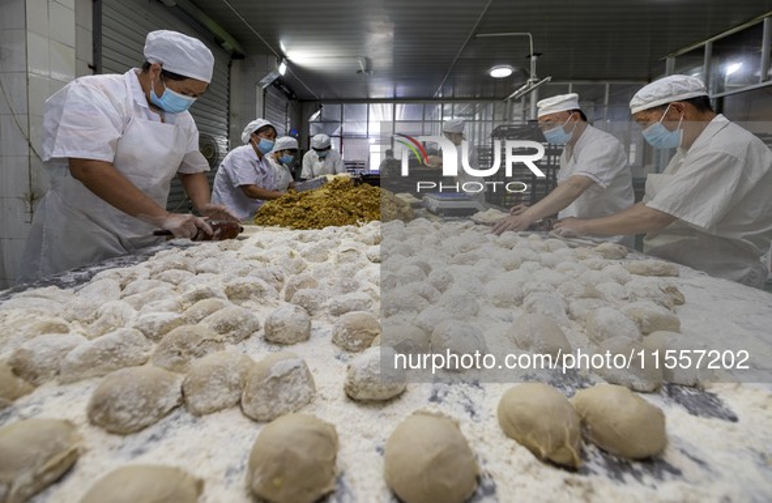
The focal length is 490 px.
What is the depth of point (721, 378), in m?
0.73
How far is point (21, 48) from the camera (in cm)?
224.8
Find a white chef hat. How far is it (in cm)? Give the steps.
Position in the image: (666, 92)
Endpoints: (630, 102), (702, 82)
Size in pixels = sqrt((702 - 630)^2 + (102 - 82)^2) = 75 px
True size: about 24.2 cm
Distance from the camera = focal length * true size / size in pixels = 490 * 24.2 / 75 = 158.1 cm
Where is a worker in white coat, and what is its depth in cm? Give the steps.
Position in the image: (122, 158)
Endpoints: (43, 276), (192, 38)
Size in pixels = sqrt((192 - 43)^2 + (276 - 38)^2) = 281 px
True size: about 91.2 cm
Distance from the camera = focal length * true size / size in pixels = 490 * 91.2 / 281 = 159.0 cm
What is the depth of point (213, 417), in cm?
63.7
